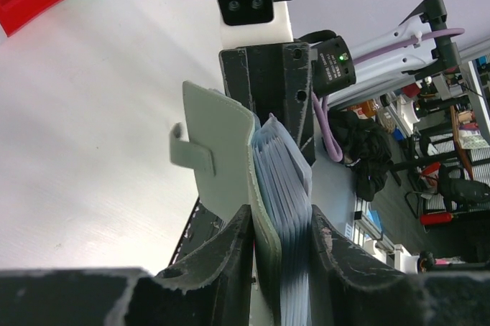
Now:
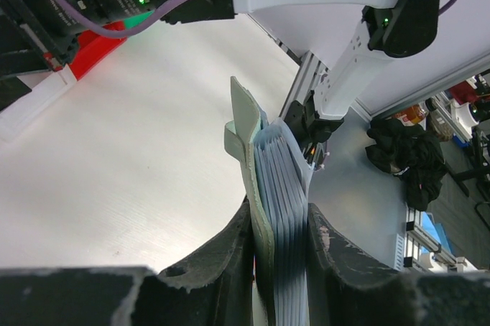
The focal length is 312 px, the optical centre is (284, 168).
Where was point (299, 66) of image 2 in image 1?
hidden
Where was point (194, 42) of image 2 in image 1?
[153, 8]
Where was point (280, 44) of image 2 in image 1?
hidden
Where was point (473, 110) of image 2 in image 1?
[416, 108]
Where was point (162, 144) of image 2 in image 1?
[114, 122]
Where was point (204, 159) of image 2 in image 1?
[161, 141]
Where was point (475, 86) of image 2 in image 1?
[420, 86]
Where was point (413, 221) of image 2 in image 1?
[361, 211]
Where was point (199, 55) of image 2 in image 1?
[158, 24]
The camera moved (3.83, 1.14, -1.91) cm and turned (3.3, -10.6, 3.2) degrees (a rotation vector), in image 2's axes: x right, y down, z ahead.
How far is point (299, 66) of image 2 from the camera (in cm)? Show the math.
Match in image 1: hidden, so can't triangulate
Depth by eye: about 85.4 cm
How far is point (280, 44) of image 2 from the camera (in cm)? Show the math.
Match in image 1: hidden, so can't triangulate
Depth by eye: about 85.4 cm
